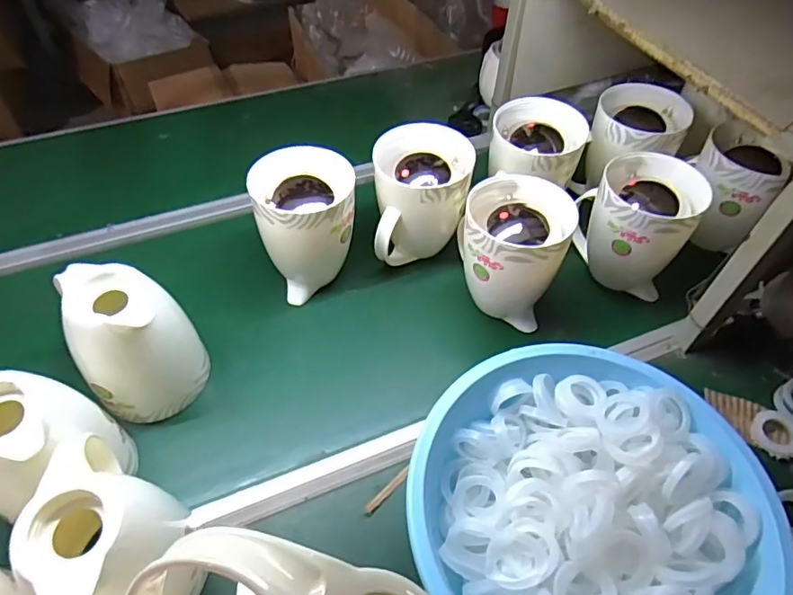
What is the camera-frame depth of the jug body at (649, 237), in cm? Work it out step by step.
Edges: (675, 156), (602, 286)
Real span across the line of sight ≈ 23.7 cm
Apparent span = √((675 - 602)² + (286 - 156)²) = 149 px
Focal length ≈ 540 px
Depth = focal length · real span / apparent span = 540 · 23.7 / 149 = 85.9 cm
